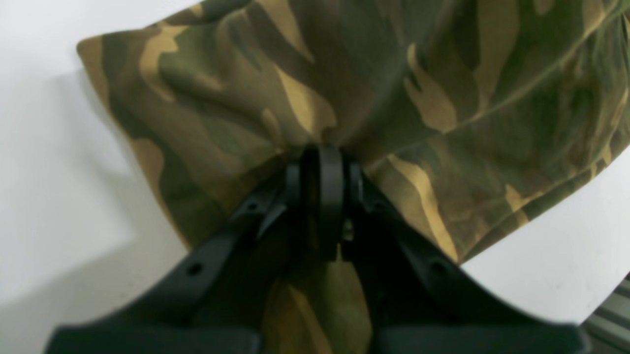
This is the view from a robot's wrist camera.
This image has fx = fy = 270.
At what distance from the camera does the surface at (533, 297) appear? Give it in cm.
16.6 centimetres
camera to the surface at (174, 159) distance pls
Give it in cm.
10.4 centimetres
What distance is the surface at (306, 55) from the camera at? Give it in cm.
10.9 centimetres
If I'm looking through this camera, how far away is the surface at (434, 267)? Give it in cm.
6.3 centimetres
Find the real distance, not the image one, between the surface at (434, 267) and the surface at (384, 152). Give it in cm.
6.4 centimetres
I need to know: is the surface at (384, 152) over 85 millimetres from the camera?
yep
